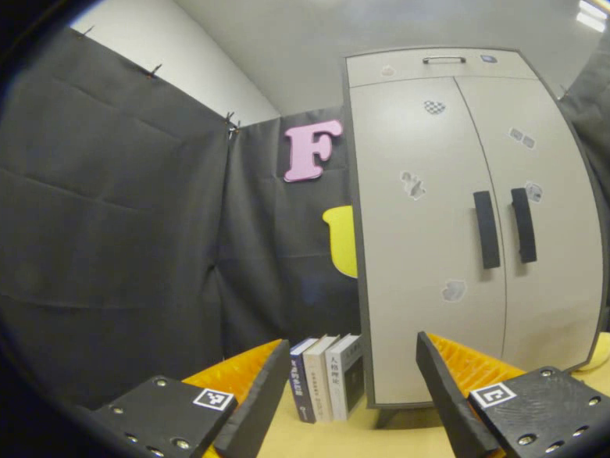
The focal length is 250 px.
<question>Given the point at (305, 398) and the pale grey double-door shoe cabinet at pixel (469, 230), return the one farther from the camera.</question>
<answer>The point at (305, 398)</answer>
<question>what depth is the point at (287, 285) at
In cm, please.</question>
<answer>113.4 centimeters</answer>
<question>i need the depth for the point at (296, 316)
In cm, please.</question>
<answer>110.3 centimeters</answer>
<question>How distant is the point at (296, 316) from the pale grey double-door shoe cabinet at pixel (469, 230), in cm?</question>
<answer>91.2 centimeters</answer>
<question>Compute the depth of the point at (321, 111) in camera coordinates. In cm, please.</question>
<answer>125.2 centimeters</answer>
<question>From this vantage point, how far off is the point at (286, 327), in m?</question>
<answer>1.116 meters</answer>
